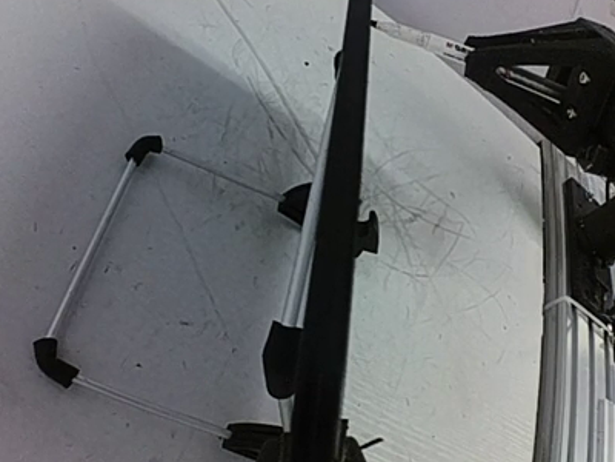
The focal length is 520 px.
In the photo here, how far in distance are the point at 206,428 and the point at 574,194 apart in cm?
50.4

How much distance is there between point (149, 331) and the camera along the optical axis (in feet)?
0.845

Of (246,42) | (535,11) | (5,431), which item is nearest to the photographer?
(5,431)

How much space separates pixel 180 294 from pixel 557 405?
1.040 feet

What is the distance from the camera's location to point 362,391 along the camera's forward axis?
1.009 feet

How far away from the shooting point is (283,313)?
30.5 cm

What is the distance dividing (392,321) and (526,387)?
5.59 inches

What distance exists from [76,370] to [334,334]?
18.8 centimetres

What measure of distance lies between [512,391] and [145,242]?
294 mm

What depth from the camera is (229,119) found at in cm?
36.3

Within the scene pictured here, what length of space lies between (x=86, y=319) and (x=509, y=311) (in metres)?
0.338

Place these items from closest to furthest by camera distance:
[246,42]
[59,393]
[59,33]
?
[59,393]
[59,33]
[246,42]

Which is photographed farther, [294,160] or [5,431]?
[294,160]

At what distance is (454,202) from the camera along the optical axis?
1.512ft

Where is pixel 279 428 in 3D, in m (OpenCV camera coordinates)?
(-0.015, 0.103, 0.261)

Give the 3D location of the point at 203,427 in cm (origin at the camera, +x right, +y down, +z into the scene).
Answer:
(-5.2, 9.8, 24.7)

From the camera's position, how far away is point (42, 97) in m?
0.286

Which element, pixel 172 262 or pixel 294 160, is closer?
pixel 172 262

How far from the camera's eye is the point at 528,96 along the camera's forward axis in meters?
0.263

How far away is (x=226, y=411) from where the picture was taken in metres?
0.257

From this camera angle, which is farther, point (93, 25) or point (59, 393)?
point (93, 25)

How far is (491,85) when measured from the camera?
0.261m

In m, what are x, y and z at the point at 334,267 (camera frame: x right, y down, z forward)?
(0.004, 0.006, 0.082)
